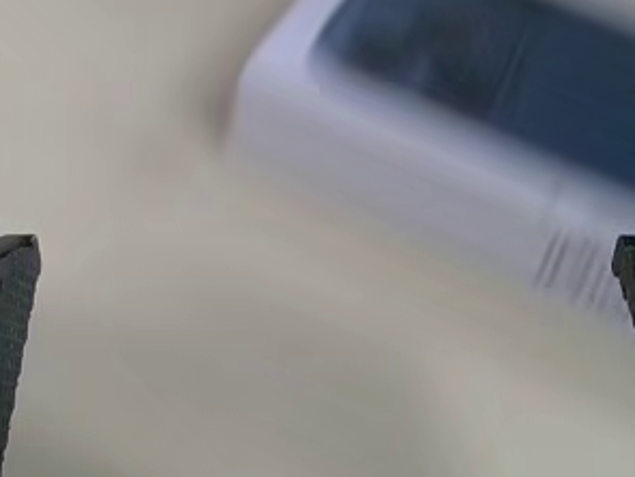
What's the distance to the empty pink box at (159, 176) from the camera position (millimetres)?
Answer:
No empty pink box in view, so I can't say.
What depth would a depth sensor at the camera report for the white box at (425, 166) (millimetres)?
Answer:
About 181 mm.
